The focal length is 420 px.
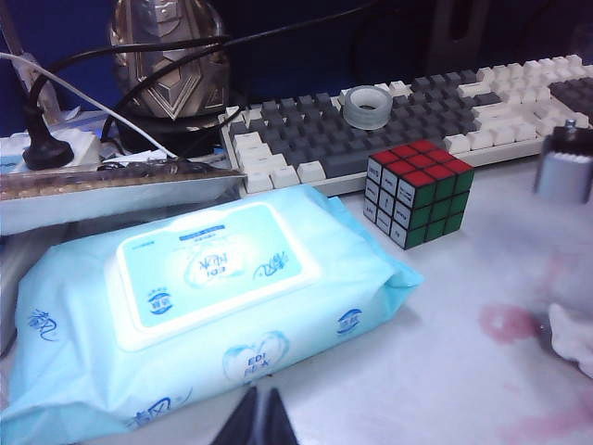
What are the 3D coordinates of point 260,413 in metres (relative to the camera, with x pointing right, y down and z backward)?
(-0.009, 0.038, -0.086)

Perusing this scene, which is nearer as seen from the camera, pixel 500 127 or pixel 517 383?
pixel 517 383

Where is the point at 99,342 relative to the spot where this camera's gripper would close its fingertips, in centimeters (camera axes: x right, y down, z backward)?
(-8.5, 1.7, -10.0)

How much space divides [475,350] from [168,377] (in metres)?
0.173

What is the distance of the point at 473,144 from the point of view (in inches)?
14.94

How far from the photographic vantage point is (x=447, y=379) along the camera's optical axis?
23.7cm

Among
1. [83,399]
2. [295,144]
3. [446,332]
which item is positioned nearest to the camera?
[83,399]

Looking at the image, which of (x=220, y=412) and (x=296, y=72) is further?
(x=296, y=72)

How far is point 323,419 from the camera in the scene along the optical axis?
22.2 centimetres

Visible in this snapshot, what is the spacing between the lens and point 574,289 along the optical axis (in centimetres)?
28.4

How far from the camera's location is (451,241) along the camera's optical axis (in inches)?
12.97

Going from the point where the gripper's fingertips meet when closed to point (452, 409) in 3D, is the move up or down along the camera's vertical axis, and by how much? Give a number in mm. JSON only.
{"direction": "down", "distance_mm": 60}

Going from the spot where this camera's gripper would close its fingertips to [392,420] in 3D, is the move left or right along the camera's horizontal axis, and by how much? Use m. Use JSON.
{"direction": "right", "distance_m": 0.055}

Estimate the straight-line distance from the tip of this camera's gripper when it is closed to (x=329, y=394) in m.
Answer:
0.151

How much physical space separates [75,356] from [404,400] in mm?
166

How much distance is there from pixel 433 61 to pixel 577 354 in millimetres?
399

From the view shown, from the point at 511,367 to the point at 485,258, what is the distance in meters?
0.093

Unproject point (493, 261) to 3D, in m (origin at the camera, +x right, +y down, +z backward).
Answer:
(0.138, 0.028, -0.309)

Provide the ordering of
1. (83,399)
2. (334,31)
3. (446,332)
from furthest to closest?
(334,31)
(446,332)
(83,399)

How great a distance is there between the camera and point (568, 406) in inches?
8.73

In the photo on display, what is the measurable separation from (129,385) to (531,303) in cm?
24.3

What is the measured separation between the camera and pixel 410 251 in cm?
32.1

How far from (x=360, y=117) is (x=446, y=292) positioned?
0.603 ft

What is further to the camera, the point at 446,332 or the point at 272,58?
the point at 272,58

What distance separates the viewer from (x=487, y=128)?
1.292 ft

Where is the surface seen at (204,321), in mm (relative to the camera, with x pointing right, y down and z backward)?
(-49, 48, -206)

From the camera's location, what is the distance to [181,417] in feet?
0.728
